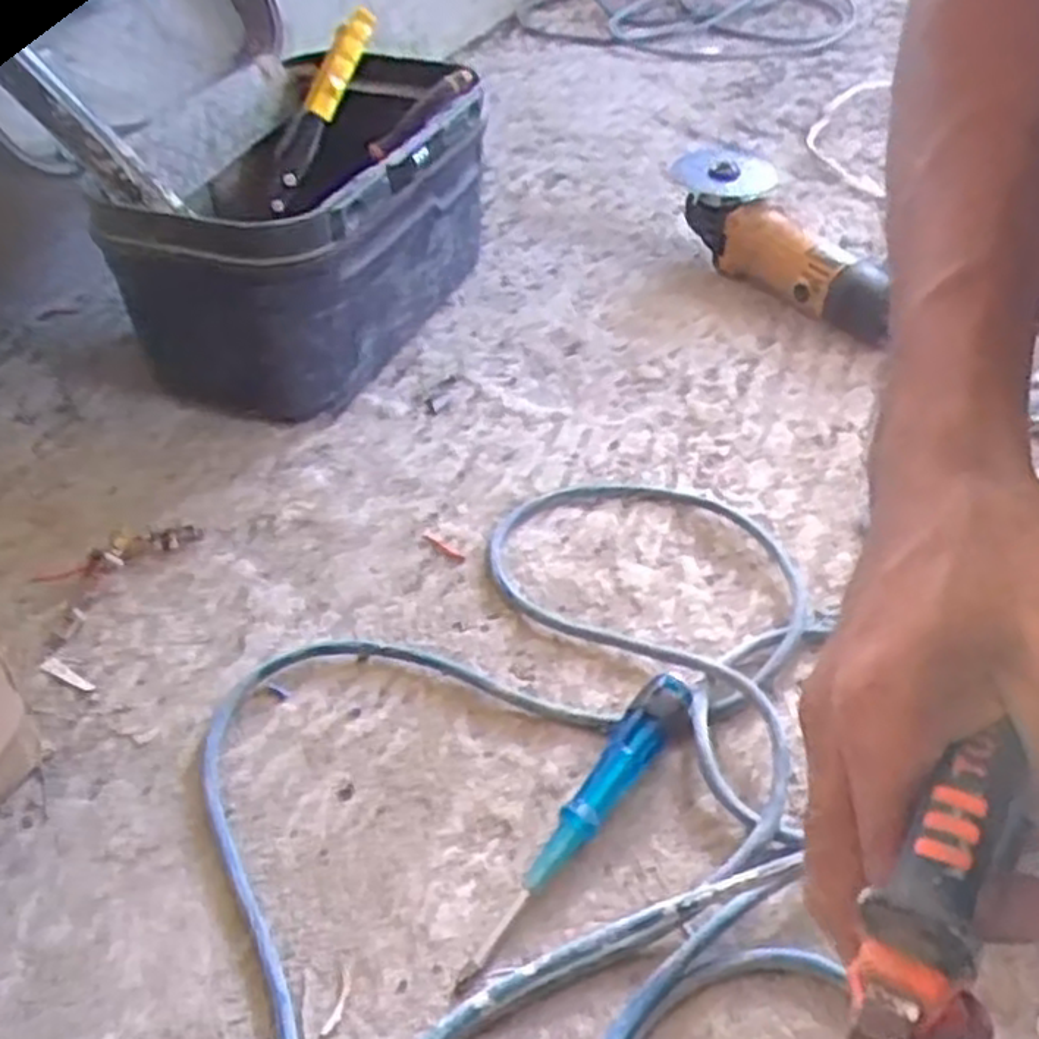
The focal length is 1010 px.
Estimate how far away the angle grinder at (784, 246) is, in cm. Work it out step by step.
Edges: (680, 156), (882, 343)
Real size across the line of sight ≈ 24.8 cm
Size in the image = √((882 − 680)² + (343 − 156)²) = 275 px
Depth = focal length × real size / size in the image = 1010 × 24.8 / 275 = 91.1 cm
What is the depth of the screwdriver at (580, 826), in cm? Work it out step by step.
Edges: (692, 699), (455, 982)
Real size across the line of sight ≈ 19.0 cm
Size in the image = √((692 − 455)² + (982 − 699)²) = 369 px
Depth = focal length × real size / size in the image = 1010 × 19.0 / 369 = 52.0 cm
